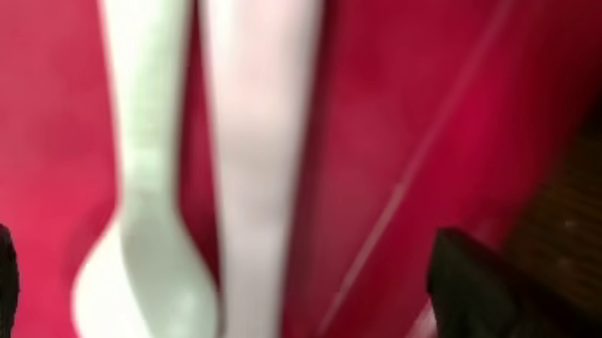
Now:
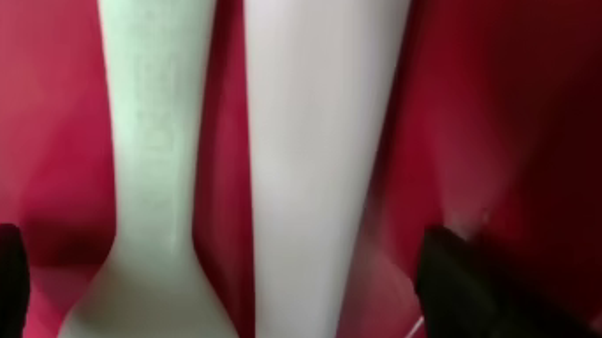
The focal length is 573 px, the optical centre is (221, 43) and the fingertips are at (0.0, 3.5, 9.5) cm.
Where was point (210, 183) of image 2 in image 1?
[189, 159]
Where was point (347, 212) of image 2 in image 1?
[284, 184]
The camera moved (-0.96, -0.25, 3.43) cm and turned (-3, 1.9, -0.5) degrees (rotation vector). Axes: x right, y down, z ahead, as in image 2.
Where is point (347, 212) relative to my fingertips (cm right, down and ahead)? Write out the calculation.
Same point in image 1: (284, 184)
Lens distortion: small
With the camera's turn undone = (284, 184) rotated by (3, -1.9, 0.5) degrees = (263, 153)
Parallax in x = 263 - 347 = -84 px
Pixels from centre = 263 - 221 = 42 px
Depth = (focal length × move right - pixels from centre × move ahead) / parallax = (573 × (-0.96) - 42 × 3.43) / (-84) = (-550.08 - 144.06) / (-84) = -694.14 / (-84) = 8.3 cm
Right of the camera = (x - centre x) × depth / focal length = (347 - 221) × 8.3 / 573 = 1.8 cm
Down from the camera = (y - centre y) × depth / focal length = (212 - 43) × 8.3 / 573 = 2.4 cm
From the fingertips = (right, down, depth) - fingertips = (1.8, 2.4, 8.3) - (0.0, 3.5, 9.5) = (1.8, -1.1, -1.2) cm
If I closed now, would that point be between the fingertips? maybe
